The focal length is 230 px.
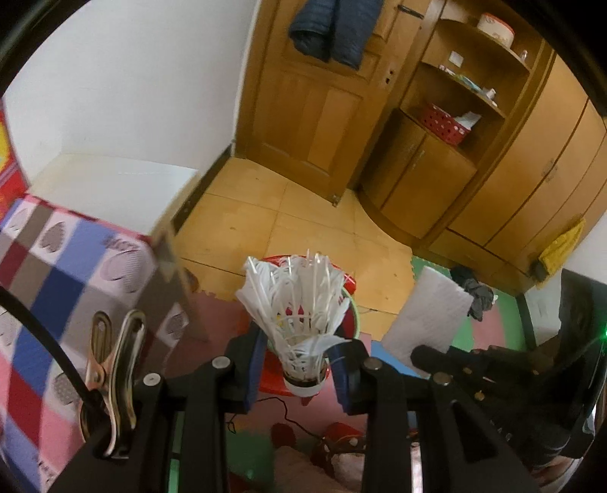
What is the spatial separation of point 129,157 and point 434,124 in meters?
1.439

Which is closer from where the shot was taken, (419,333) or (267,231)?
(419,333)

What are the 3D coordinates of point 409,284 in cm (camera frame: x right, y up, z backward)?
(72.8, -16.1, -132.5)

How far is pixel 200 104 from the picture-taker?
0.885m

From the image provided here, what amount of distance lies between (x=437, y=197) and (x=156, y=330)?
56.36 inches

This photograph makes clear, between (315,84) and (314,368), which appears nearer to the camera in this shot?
(314,368)

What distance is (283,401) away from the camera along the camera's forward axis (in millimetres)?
809

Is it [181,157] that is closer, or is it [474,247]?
[181,157]

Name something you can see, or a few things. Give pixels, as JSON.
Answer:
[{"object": "worn white feather shuttlecock", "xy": [299, 315]}]

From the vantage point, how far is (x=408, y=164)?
3.779 feet

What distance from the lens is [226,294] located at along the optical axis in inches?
40.54

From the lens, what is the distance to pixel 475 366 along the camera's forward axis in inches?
4.42

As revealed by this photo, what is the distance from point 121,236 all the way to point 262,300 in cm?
22.7

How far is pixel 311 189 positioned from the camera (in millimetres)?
1591

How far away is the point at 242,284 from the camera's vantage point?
1.078m

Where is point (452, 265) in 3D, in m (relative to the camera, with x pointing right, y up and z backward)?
(1.185, -0.047, -1.446)

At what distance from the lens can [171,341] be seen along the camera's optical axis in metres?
0.319

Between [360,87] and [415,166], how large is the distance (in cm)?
53.7
